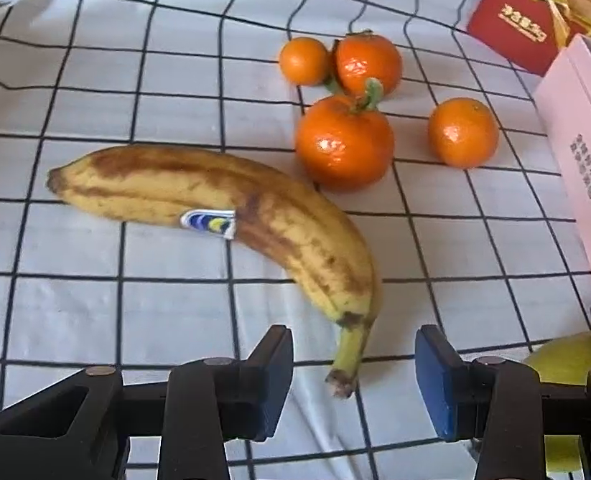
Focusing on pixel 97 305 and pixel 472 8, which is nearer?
pixel 97 305

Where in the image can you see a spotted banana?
[235,206]

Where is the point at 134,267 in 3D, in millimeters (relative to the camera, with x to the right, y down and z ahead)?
(-69, 12, 225)

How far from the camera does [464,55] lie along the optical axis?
0.390 m

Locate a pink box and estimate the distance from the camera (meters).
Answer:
(587, 179), 0.300 meters

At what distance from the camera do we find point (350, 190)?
275mm

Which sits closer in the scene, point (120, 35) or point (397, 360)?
point (397, 360)

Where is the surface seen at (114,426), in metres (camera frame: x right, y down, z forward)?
(-0.032, 0.032, 0.086)

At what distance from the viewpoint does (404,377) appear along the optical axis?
0.224 meters

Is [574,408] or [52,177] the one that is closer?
[574,408]

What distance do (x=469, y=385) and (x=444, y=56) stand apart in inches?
13.35

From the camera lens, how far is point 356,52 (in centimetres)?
30.1

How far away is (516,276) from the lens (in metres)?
0.271

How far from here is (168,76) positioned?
0.975ft

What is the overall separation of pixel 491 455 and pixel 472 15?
1.347 ft

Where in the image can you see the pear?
(579, 358)

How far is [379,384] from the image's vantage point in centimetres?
22.0

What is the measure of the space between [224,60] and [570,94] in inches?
9.21

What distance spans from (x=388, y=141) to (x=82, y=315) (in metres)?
0.164

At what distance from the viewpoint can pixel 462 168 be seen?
11.90 inches
